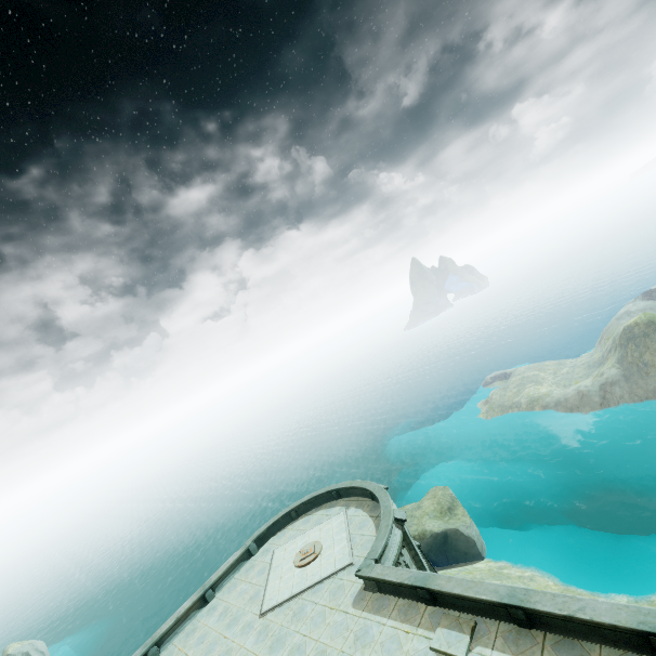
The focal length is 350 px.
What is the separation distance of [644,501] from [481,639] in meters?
29.9

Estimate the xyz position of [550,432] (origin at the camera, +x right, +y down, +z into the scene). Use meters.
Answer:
(26.81, 12.71, 41.30)

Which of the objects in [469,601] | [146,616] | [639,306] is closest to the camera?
[469,601]

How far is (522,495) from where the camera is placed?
36.2 metres

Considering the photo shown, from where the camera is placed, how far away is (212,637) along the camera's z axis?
61.2 ft

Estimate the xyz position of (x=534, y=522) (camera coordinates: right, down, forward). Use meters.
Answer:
(20.05, 18.98, 33.22)

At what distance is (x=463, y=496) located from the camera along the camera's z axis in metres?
38.6

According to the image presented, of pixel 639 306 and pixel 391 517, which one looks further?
pixel 639 306

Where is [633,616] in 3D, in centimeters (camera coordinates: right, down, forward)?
(833, 788, 925)

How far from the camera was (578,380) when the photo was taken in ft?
147

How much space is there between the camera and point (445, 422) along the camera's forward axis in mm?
55253

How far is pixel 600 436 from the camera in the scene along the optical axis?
36476 millimetres

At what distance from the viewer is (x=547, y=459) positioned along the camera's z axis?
128ft

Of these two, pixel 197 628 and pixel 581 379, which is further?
pixel 581 379

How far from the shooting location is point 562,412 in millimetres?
41128

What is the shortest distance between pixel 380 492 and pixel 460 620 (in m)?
9.85

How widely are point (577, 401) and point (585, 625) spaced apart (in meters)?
36.9

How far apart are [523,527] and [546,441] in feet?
40.7

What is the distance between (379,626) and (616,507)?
30.6 metres

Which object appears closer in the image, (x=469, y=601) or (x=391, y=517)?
(x=469, y=601)

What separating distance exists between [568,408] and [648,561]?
66.8 ft

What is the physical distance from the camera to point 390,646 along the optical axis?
1296cm

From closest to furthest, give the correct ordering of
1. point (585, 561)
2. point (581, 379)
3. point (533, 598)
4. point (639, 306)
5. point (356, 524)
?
1. point (533, 598)
2. point (356, 524)
3. point (585, 561)
4. point (581, 379)
5. point (639, 306)
